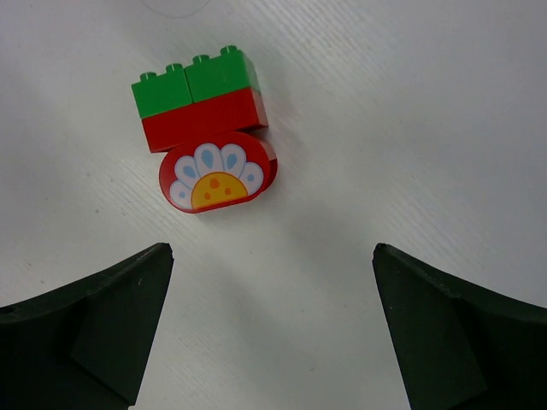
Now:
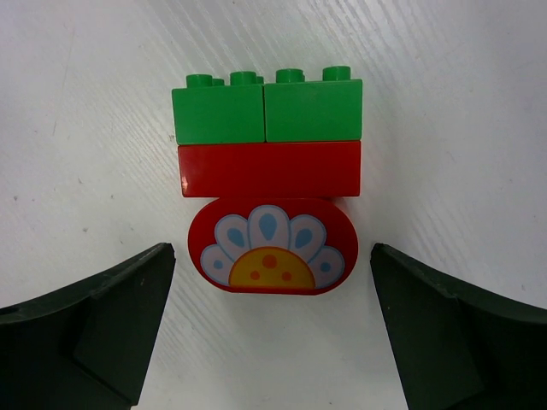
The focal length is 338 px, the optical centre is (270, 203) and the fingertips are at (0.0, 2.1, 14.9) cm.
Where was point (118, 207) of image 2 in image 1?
[117, 187]
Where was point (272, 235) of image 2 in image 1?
[211, 164]
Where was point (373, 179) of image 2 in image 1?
[284, 120]
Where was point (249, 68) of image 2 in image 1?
[177, 62]
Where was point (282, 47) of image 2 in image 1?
[202, 49]
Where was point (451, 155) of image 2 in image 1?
[331, 91]
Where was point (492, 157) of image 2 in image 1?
[359, 86]
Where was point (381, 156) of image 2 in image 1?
[283, 103]
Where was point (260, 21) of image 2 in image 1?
[185, 38]
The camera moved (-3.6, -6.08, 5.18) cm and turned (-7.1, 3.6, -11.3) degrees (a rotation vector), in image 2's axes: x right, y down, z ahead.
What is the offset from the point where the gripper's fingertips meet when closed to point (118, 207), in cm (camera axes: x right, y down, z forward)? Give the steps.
In image 1: (117, 187)
Lens distortion: small
With the camera's turn undone = (117, 187) rotated by (7.1, -3.6, 11.3) degrees = (98, 110)
Shift in y = 110 − 207 = -97 px
Pixels from centre = 110 − 203 = -93 px
Depth = (focal length × move down − pixels from centre × move ahead) / shift = (338 × (-6.08) − (-93) × 5.18) / (-97) = (-2055.04 − (-481.74)) / (-97) = -1573.3 / (-97) = 16.2 cm
Right of the camera = (x − centre x) × depth / focal length = (118 − 270) × 16.2 / 338 = -7.3 cm
Down from the camera = (y − centre y) × depth / focal length = (207 − 203) × 16.2 / 338 = 0.2 cm
Offset = (right, down, depth) − fingertips = (-7.3, 0.2, 16.2) − (0.0, 2.1, 14.9) = (-7.3, -1.9, 1.3) cm
Between the fingers? no
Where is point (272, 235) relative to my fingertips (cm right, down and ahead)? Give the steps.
In image 1: (211, 164)
Lens distortion: small
With the camera's turn undone = (211, 164) rotated by (7.1, -3.6, 11.3) degrees = (201, 107)
Shift in y = 107 − 235 = -128 px
Pixels from centre = 107 − 203 = -96 px
Depth = (focal length × move down − pixels from centre × move ahead) / shift = (338 × (-6.08) − (-96) × 5.18) / (-128) = (-2055.04 − (-497.28)) / (-128) = -1557.76 / (-128) = 12.2 cm
Right of the camera = (x − centre x) × depth / focal length = (272 − 270) × 12.2 / 338 = 0.1 cm
Down from the camera = (y − centre y) × depth / focal length = (235 − 203) × 12.2 / 338 = 1.2 cm
Offset = (right, down, depth) − fingertips = (0.1, 1.2, 12.2) − (0.0, 2.1, 14.9) = (0.1, -0.9, -2.7) cm
Between the fingers? no
